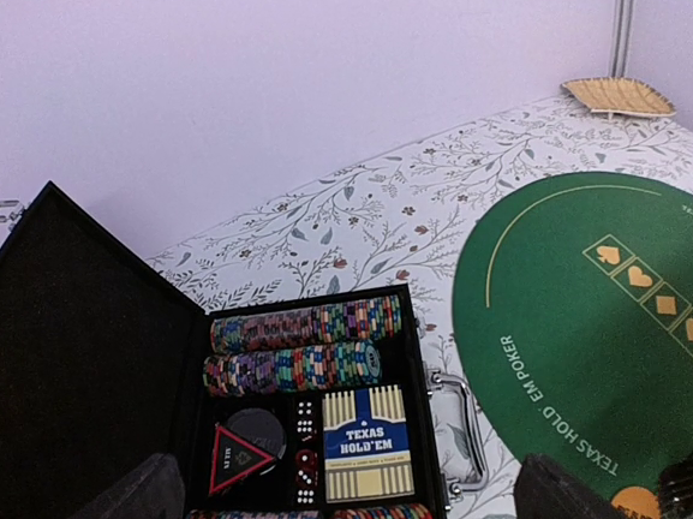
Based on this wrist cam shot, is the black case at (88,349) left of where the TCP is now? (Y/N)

Y.

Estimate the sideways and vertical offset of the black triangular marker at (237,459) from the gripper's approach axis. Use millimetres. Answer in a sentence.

To center the black triangular marker at (237,459) on the tool axis, the gripper moves 90 millimetres to the left and 179 millimetres down.

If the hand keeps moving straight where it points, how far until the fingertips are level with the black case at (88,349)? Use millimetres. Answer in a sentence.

Along the gripper's pointing direction, the black case at (88,349) lies ahead of the fingertips by 157 millimetres.

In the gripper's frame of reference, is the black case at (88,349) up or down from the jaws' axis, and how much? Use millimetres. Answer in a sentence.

The TCP, moving up or down in the gripper's own frame to center on the black case at (88,349), needs to go 81 millimetres down.

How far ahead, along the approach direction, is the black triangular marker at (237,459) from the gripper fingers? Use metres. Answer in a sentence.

Measured along the approach axis, the fingertips are short of the black triangular marker at (237,459) by 0.147 metres.

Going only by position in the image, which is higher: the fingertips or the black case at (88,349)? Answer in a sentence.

In the image, the black case at (88,349) appears higher than the fingertips.

